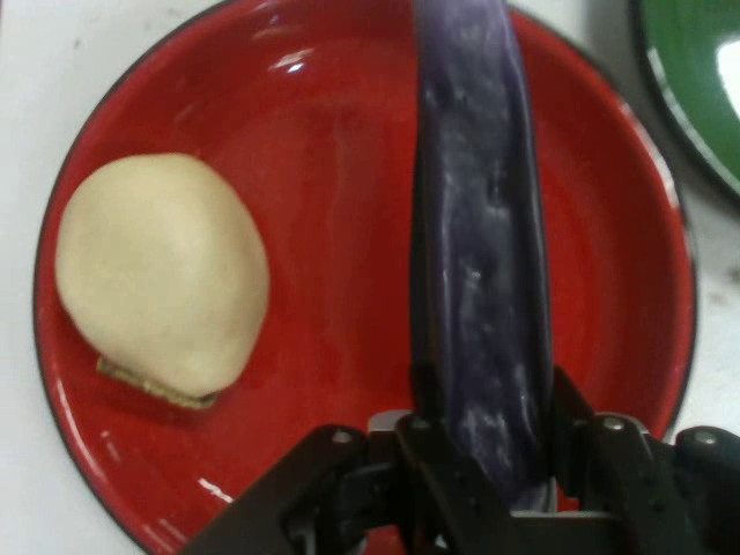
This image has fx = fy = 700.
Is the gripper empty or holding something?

Holding something

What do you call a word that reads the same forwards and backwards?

A palindrome

Need the farther of the red plate near [324, 289] and the long purple eggplant near [480, 266] from the camera.

The red plate.

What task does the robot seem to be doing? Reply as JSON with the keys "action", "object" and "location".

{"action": "picking up or placing", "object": "long purple eggplant", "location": "red plate"}

What is the distance between the camera and the point at [510, 456]? No need to be exact.

16 cm.

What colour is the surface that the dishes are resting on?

White, with some marks

Along the camera's depth axis, how much farther is the point at [53, 31] than the point at [335, 504]? No need to be exact.

16 cm.

Need depth of the green plate near [693, 81] from the camera. No need to be exact.

25 cm.

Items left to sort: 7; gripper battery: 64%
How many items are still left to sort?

There are 7 items left to sort.

